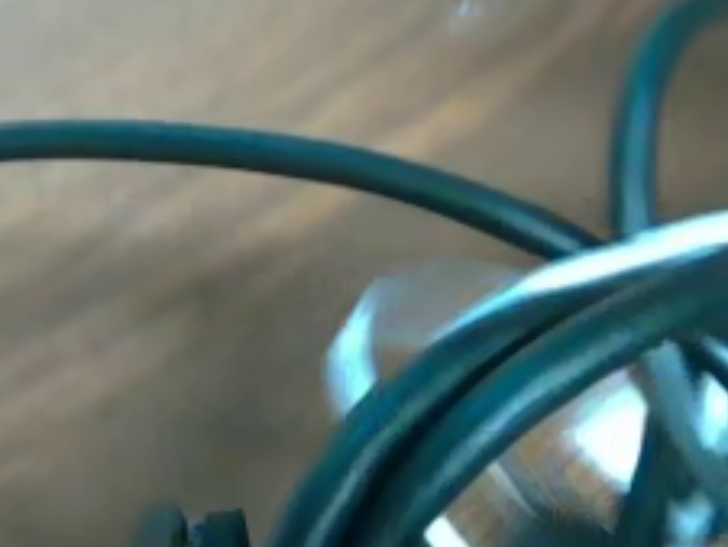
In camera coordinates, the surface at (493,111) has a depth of 15.3 in.
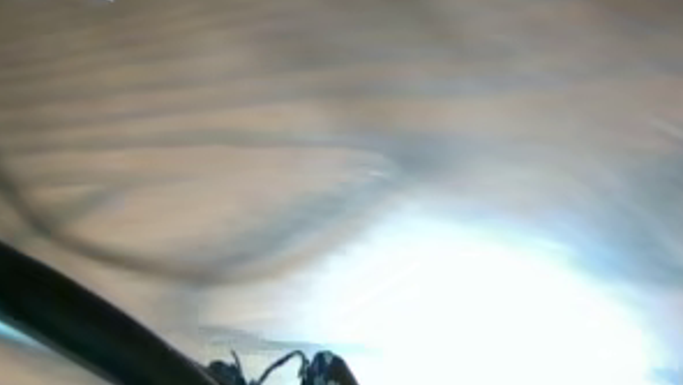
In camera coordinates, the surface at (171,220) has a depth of 9.6 in.
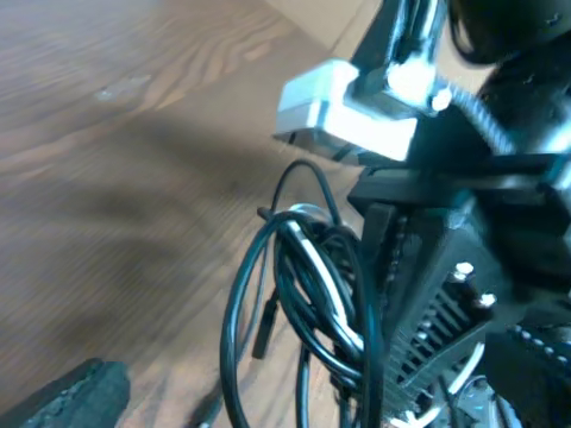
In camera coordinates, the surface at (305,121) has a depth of 5.0 in.
